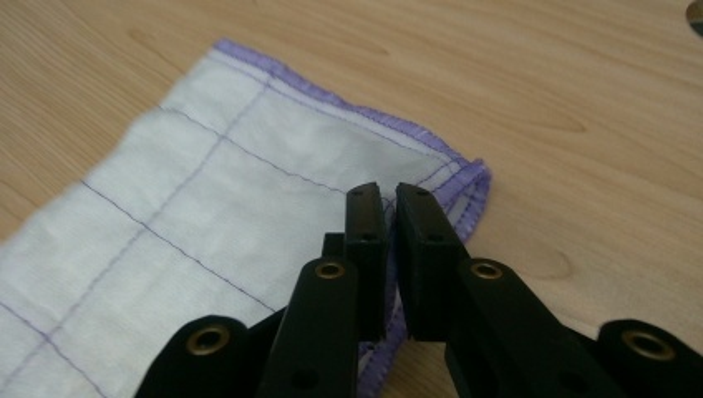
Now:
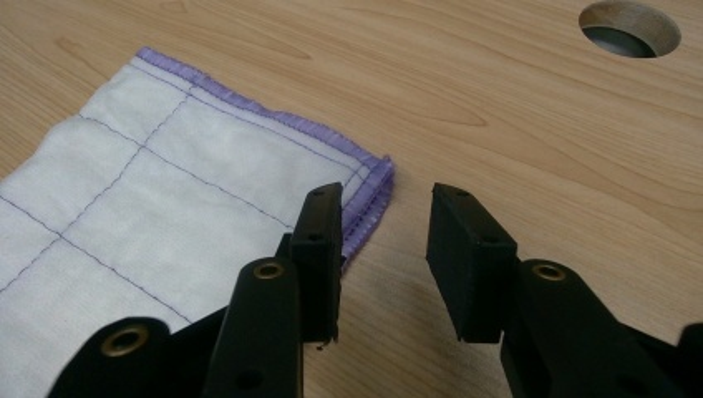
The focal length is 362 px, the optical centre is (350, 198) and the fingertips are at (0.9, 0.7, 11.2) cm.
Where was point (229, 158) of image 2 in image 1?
[311, 149]
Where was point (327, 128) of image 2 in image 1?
[415, 125]
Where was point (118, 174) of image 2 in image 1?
[199, 165]
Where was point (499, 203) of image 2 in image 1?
[606, 217]
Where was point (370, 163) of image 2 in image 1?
[461, 161]
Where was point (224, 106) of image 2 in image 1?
[303, 98]
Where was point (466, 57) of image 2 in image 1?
[558, 55]
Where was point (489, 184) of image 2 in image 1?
[593, 196]
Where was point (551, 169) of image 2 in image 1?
[663, 183]
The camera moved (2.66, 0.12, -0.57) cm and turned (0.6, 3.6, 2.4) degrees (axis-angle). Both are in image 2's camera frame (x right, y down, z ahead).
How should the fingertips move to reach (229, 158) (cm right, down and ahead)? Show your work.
In image 1: (311, 149)
Lens distortion: small
Without the rotation = (311, 149) rotated by (-0.6, -3.6, -2.4) degrees = (286, 155)
Disparity in x = 286 - 229 = 57 px
Pixels from centre = 286 - 350 = -64 px
Depth = (focal length * move right - pixels from centre * move ahead) / disparity = (362 * 2.66 - (-64) * (-0.57)) / 57 = (962.92 - 36.48) / 57 = 926.44 / 57 = 16.3 cm
Right of the camera = (x - centre x) * depth / focal length = (229 - 350) * 16.3 / 362 = -5.4 cm
Down from the camera = (y - centre y) * depth / focal length = (158 - 198) * 16.3 / 362 = -1.8 cm
From the fingertips = (right, down, depth) - fingertips = (-5.4, -1.8, 16.3) - (0.9, 0.7, 11.2) = (-6.3, -2.5, 5.1) cm
If I closed now, would that point be between the fingertips? no
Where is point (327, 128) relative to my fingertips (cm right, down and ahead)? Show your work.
In image 1: (415, 125)
Lens distortion: small
Without the rotation = (415, 125) rotated by (-0.6, -3.6, -2.4) degrees = (389, 127)
Disparity in x = 389 - 327 = 62 px
Pixels from centre = 389 - 350 = 39 px
Depth = (focal length * move right - pixels from centre * move ahead) / disparity = (362 * 2.66 - 39 * (-0.57)) / 62 = (962.92 - (-22.23)) / 62 = 985.15 / 62 = 15.9 cm
Right of the camera = (x - centre x) * depth / focal length = (327 - 350) * 15.9 / 362 = -1.0 cm
Down from the camera = (y - centre y) * depth / focal length = (128 - 198) * 15.9 / 362 = -3.1 cm
From the fingertips = (right, down, depth) - fingertips = (-1.0, -3.1, 15.9) - (0.9, 0.7, 11.2) = (-1.9, -3.8, 4.7) cm
If I closed now, would that point be between the fingertips? no
